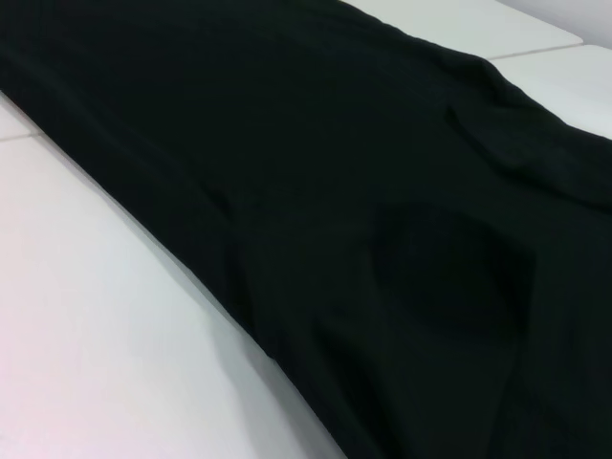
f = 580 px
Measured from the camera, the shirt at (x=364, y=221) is 354 millimetres away.
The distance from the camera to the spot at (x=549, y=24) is 917 millimetres.
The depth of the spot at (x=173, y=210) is 330 millimetres.
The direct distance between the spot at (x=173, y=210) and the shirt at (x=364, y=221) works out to 114 millimetres.
